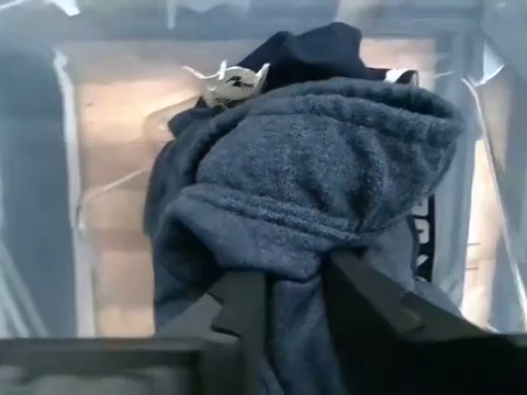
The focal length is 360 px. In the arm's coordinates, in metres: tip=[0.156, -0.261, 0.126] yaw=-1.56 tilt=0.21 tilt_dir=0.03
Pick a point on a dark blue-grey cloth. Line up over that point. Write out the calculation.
Dark blue-grey cloth: pixel (314, 165)
Going straight down, the gripper lands at: (298, 260)
Gap right in the picture ≈ 0.002 m
Gap up in the picture ≈ 0.029 m
Picture right, in the arm's axes = (cos(yaw), sin(yaw)) = (cos(-1.56), sin(-1.56)) = (0.011, -1.000)
Picture up, in the arm's axes = (-sin(yaw), cos(yaw)) = (1.000, 0.011)
Move = gap right × picture right + gap up × picture up = 0.002 × (0.011, -1.000) + 0.029 × (1.000, 0.011) = (0.029, -0.002) m
New position = tip + move = (0.156, -0.261) + (0.029, -0.002) = (0.185, -0.263) m
Distance to move = √(0.029² + (-0.002)²) = 0.029 m
Lined up already (within 0.02 m)? 0.029 ≥ 0.02, so no
